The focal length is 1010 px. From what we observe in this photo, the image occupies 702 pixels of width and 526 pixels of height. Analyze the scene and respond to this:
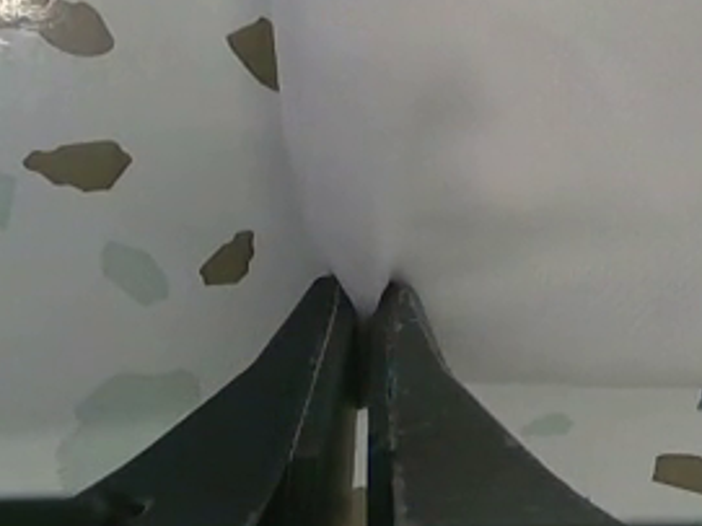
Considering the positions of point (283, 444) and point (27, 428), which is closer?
point (283, 444)

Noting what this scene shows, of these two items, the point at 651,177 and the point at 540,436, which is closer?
the point at 651,177

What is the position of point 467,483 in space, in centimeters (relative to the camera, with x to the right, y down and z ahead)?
(0.9, 1.7, 7.9)

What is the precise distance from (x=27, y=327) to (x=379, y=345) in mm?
59

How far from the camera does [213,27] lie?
0.130 meters

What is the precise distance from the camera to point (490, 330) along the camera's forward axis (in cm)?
15.8

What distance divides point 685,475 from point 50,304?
112 mm

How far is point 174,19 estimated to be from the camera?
0.129 meters

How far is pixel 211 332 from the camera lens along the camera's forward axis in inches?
6.07

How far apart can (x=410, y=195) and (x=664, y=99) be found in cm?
3.9

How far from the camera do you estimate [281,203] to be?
14.4 centimetres

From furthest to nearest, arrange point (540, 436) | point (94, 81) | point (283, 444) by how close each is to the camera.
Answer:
point (540, 436) > point (94, 81) > point (283, 444)

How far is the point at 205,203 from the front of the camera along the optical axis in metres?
0.143

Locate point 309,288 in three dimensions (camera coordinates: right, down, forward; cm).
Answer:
(-0.5, 0.3, 14.0)

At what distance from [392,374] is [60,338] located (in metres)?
0.065

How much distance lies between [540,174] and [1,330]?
0.080 metres

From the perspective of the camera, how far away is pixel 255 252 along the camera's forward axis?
0.485ft

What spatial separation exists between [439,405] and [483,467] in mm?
15

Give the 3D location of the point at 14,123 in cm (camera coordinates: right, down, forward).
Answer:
(-4.4, -1.8, 13.4)

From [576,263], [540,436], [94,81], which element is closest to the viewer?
[94,81]

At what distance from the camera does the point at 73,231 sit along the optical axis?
143mm

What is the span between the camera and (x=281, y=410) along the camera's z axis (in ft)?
0.318

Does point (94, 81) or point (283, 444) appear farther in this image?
point (94, 81)
